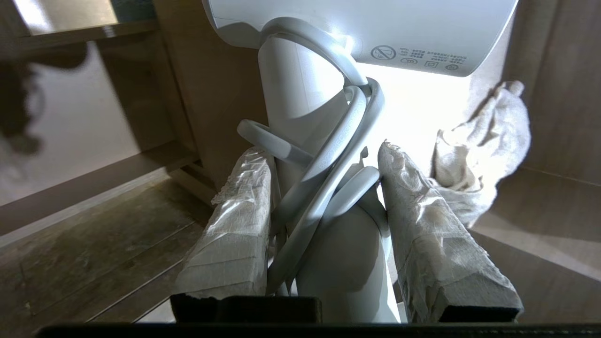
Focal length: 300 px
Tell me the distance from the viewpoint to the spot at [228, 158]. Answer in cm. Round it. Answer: 48 centimeters
